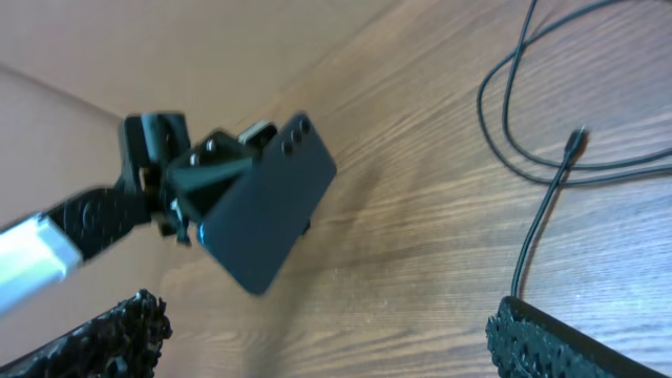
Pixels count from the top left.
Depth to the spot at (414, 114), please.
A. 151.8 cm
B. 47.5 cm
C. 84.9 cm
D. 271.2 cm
B. 47.5 cm
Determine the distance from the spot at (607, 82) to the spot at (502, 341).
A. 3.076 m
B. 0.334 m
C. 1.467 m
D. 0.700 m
B. 0.334 m
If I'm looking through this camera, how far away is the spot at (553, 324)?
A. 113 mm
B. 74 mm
B. 74 mm
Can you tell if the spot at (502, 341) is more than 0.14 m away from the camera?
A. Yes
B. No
B. No
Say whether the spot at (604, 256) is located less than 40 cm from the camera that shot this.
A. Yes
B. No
A. Yes
